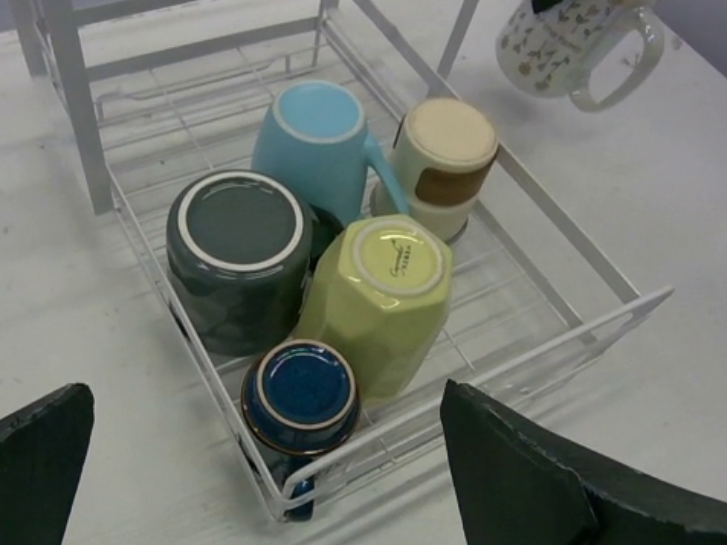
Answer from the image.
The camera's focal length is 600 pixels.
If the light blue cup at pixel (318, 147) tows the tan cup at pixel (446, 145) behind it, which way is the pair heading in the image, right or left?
left
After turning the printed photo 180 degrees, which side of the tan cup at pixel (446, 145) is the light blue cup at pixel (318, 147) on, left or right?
right
